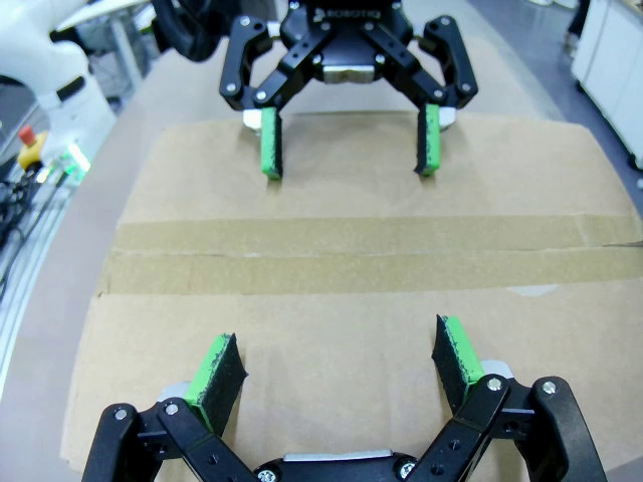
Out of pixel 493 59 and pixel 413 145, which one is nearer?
pixel 413 145

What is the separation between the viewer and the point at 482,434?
0.243 feet

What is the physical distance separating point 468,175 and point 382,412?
15.2cm

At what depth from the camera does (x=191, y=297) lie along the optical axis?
0.182 m

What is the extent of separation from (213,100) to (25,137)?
53.0cm

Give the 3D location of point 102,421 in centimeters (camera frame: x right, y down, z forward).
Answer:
(-6.3, 5.0, 8.3)

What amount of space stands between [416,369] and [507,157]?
15.9 cm

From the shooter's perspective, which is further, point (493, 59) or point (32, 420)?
point (493, 59)

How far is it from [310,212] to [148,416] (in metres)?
0.146

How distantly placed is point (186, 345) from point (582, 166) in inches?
10.80

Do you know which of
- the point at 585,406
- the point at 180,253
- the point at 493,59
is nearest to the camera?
the point at 585,406

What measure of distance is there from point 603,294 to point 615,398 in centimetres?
5.6

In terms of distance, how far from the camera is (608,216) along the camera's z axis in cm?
18.4

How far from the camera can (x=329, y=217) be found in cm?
20.7

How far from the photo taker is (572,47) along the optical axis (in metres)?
2.054

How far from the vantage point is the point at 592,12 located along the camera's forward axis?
138.8cm

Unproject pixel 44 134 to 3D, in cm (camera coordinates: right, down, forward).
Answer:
(-63.8, -26.2, 63.6)

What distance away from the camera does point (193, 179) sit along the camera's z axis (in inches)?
9.32

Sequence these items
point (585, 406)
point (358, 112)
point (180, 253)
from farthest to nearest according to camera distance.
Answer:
point (358, 112) → point (180, 253) → point (585, 406)

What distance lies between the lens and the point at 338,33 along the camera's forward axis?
205 millimetres

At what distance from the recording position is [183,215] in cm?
21.9

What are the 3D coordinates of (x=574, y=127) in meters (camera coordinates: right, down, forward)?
(0.203, -0.097, 0.233)

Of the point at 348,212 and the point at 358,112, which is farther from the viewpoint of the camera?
the point at 358,112
